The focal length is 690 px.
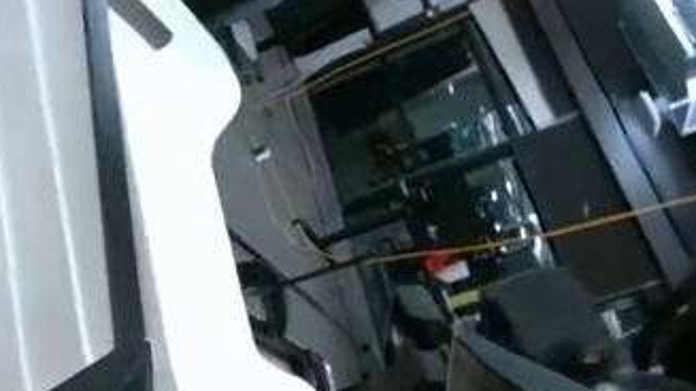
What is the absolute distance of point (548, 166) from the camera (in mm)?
4862

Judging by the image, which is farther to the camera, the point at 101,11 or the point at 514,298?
the point at 514,298

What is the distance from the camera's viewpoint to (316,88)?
5169 millimetres

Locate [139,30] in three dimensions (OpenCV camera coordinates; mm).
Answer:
(-103, -81, 333)

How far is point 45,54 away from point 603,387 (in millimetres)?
227

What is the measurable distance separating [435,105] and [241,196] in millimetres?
1763

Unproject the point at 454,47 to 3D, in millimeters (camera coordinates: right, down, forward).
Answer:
(710, -1020, 5086)

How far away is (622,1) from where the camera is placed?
5.001 m

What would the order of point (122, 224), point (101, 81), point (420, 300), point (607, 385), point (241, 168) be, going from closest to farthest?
1. point (122, 224)
2. point (101, 81)
3. point (607, 385)
4. point (420, 300)
5. point (241, 168)

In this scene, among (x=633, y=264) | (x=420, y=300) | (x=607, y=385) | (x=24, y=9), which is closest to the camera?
(x=24, y=9)

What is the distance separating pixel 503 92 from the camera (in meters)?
5.045

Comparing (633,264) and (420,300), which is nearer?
(420,300)

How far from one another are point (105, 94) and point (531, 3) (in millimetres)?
5280

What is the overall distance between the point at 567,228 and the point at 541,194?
10.80 inches

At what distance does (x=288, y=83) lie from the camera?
5018 millimetres

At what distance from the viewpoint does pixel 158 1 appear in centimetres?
31.2

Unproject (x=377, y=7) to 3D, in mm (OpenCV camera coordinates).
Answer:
(159, -1155, 4450)

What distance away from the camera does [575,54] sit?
16.483 ft

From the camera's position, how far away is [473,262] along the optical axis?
15.771 ft

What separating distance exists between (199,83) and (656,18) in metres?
5.021

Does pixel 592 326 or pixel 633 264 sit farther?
pixel 633 264

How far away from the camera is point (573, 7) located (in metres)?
5.082

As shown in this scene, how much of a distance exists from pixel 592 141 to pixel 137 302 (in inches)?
197.20
